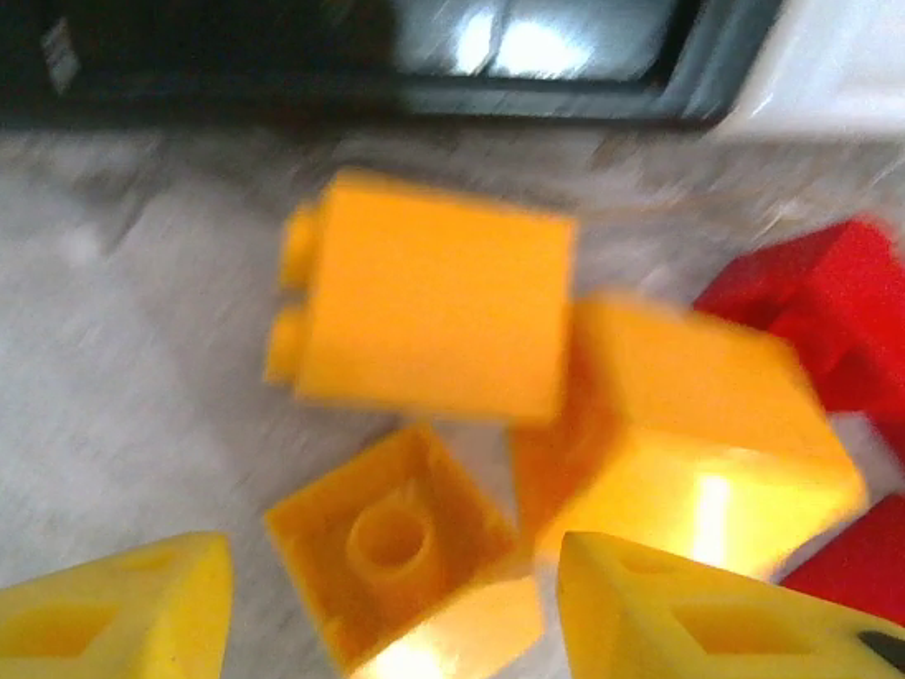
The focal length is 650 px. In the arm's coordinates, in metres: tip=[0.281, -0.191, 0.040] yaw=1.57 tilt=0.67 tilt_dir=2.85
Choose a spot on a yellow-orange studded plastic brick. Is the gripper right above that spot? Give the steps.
Yellow-orange studded plastic brick: pixel (412, 572)
Spot straight below the gripper: (393, 568)
Offset right in the picture ≈ 0.002 m
Offset up in the picture ≈ 0.000 m
Picture right, in the arm's axes = (cos(yaw), sin(yaw)) = (cos(1.57), sin(1.57)) = (0.001, 1.000)
Picture up, in the arm's axes = (-sin(yaw), cos(yaw)) = (-1.000, 0.001)
Move = offset right × picture right + offset up × picture up = 0.002 × (0.001, 1.000) + 0.000 × (-1.000, 0.001) = (0.000, 0.002) m
New position = tip + move = (0.281, -0.191) + (0.000, 0.002) = (0.281, -0.189) m
Distance to move = √(0.000² + 0.002²) = 0.002 m
Lined up (within 0.02 m)? 0.002 < 0.02, so yes
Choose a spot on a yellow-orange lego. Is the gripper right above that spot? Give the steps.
Yellow-orange lego: pixel (694, 446)
Spot straight below the gripper: (393, 568)
Offset right in the picture ≈ 0.039 m
Offset up in the picture ≈ 0.017 m
Picture right, in the arm's axes = (cos(yaw), sin(yaw)) = (cos(1.57), sin(1.57)) = (0.001, 1.000)
Picture up, in the arm's axes = (-sin(yaw), cos(yaw)) = (-1.000, 0.001)
Move = offset right × picture right + offset up × picture up = 0.039 × (0.001, 1.000) + 0.017 × (-1.000, 0.001) = (-0.017, 0.039) m
New position = tip + move = (0.281, -0.191) + (-0.017, 0.039) = (0.264, -0.152) m
Distance to move = √((-0.017)² + 0.039²) = 0.043 m
Lined up (within 0.02 m)? 0.043 ≥ 0.02, so no
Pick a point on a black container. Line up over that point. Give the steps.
Black container: pixel (634, 25)
Spot straight below the gripper: (393, 568)
Offset right in the picture ≈ 0.035 m
Offset up in the picture ≈ 0.081 m
Picture right, in the arm's axes = (cos(yaw), sin(yaw)) = (cos(1.57), sin(1.57)) = (0.001, 1.000)
Picture up, in the arm's axes = (-sin(yaw), cos(yaw)) = (-1.000, 0.001)
Move = offset right × picture right + offset up × picture up = 0.035 × (0.001, 1.000) + 0.081 × (-1.000, 0.001) = (-0.081, 0.035) m
New position = tip + move = (0.281, -0.191) + (-0.081, 0.035) = (0.200, -0.156) m
Distance to move = √((-0.081)² + 0.035²) = 0.088 m
Lined up before the move (within 0.02 m)? 0.088 ≥ 0.02, so no
